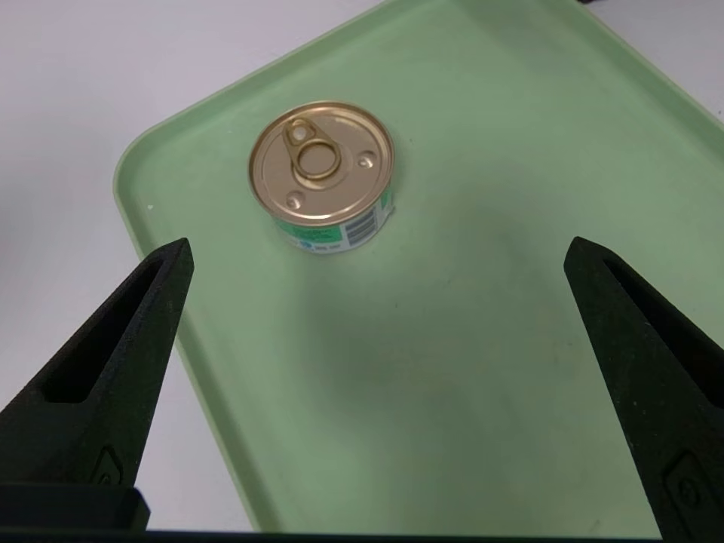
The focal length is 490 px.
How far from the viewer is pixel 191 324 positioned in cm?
23.5

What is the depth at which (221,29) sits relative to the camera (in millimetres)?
311

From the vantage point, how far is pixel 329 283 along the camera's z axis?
0.774 ft

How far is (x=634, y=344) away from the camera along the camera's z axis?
9.0 centimetres

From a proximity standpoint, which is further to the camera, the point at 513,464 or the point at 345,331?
the point at 345,331

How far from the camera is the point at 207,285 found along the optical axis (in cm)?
24.2

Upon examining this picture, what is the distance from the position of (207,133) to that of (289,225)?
0.104m

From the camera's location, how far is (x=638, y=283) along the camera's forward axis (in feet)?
0.323

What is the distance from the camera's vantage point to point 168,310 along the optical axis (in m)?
0.100

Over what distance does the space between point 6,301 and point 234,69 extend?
0.611ft

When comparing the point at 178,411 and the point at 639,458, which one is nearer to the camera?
the point at 639,458

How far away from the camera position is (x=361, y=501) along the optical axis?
0.198 metres

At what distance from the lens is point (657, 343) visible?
8.4 centimetres

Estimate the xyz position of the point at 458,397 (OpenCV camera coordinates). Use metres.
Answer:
(0.040, 0.053, 0.210)

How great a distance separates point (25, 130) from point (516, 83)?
29.8 cm

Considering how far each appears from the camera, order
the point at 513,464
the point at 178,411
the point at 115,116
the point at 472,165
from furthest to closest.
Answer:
the point at 115,116, the point at 472,165, the point at 178,411, the point at 513,464

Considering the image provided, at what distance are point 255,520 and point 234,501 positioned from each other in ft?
0.053

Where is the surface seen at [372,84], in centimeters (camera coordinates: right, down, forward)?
(0.5, -10.6, 27.8)

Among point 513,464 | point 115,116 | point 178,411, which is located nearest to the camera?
point 513,464

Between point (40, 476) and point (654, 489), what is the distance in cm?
9.3

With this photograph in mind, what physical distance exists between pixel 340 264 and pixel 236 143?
9.8cm

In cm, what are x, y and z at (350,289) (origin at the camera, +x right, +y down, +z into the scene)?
(-0.6, 0.8, 23.3)
